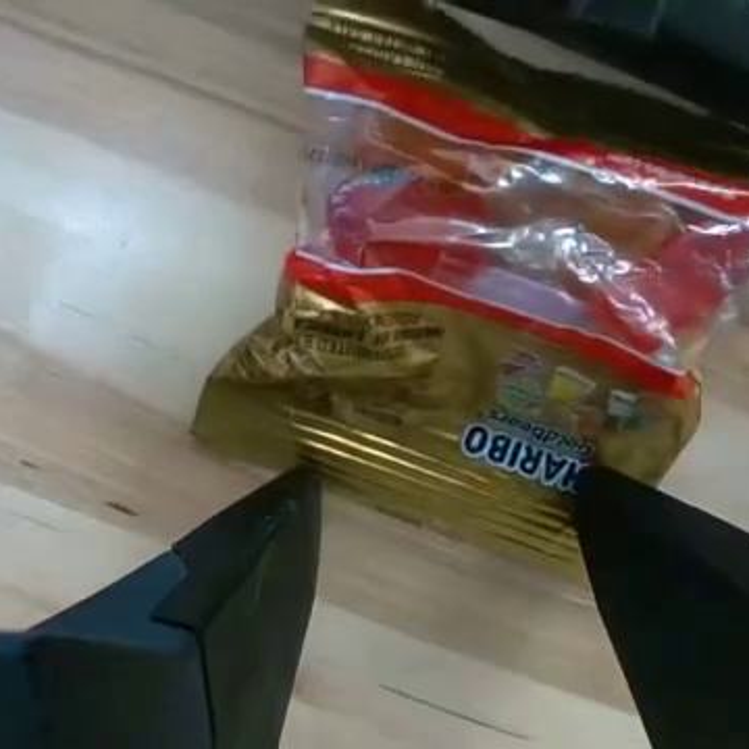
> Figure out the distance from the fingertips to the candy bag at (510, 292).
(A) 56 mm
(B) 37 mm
B
